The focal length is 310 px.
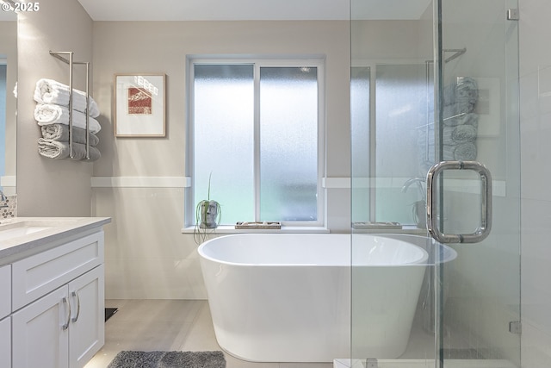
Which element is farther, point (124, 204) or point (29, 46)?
point (124, 204)

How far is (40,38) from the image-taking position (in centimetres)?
212

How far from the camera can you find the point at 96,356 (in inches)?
73.5

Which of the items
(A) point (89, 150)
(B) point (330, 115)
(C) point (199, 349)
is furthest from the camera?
(B) point (330, 115)

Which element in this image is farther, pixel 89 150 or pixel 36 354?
pixel 89 150

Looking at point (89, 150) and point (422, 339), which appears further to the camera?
point (89, 150)

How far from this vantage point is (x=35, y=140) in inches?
80.8

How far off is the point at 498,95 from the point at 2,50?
8.24 feet

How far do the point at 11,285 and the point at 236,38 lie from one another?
2.39 metres

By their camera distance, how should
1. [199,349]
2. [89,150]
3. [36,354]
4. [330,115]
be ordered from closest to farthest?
[36,354] → [199,349] → [89,150] → [330,115]

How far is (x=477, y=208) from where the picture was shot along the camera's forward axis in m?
0.98

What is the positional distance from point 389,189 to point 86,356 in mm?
1732

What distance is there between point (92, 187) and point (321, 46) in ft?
7.77

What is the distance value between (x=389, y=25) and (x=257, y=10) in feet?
5.73

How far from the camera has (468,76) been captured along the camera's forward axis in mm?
965

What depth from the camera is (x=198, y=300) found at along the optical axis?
2.73 m

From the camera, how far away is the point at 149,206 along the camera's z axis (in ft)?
8.98

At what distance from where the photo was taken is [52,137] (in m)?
2.06

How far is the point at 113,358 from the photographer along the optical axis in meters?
1.84

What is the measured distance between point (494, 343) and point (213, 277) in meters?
1.36

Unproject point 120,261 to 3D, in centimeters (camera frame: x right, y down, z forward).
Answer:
(-137, 68, 273)

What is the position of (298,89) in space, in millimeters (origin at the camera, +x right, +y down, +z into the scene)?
(214, -888, 2914)

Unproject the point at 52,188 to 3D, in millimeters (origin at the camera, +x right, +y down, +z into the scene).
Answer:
(-1599, 31, 2232)
